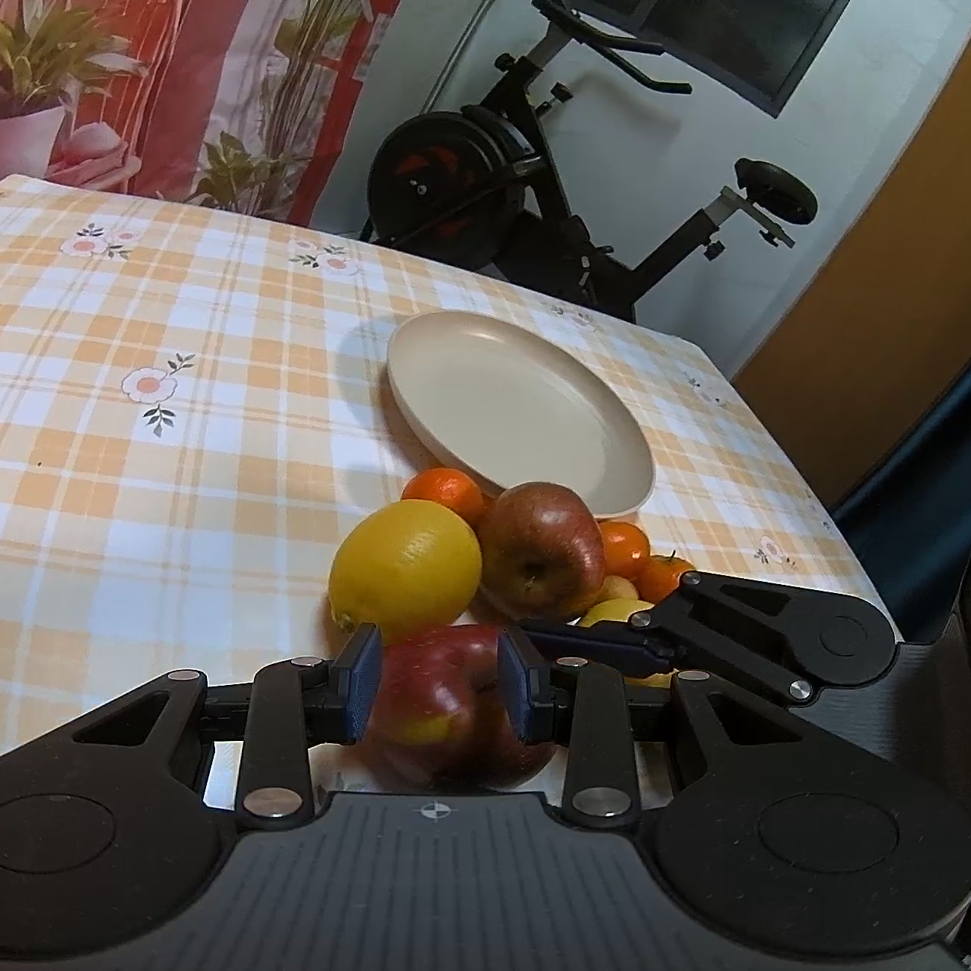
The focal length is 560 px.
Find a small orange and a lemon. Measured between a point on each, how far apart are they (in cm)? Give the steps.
Small orange: at (624, 544), depth ≈ 29.1 cm
Lemon: at (404, 574), depth ≈ 19.9 cm
Gap across the image ≈ 11.4 cm
Depth gap = 29.1 - 19.9 = 9.2 cm
Distance = √(gap across the image² + depth gap²) = √(11.4² + 9.2²) = 14.6 cm
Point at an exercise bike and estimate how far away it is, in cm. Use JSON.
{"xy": [450, 176], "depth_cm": 127.4}
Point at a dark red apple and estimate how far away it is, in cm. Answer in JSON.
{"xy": [438, 730], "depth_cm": 14.3}
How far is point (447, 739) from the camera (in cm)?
14.3
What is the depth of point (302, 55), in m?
0.649
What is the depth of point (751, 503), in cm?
45.9
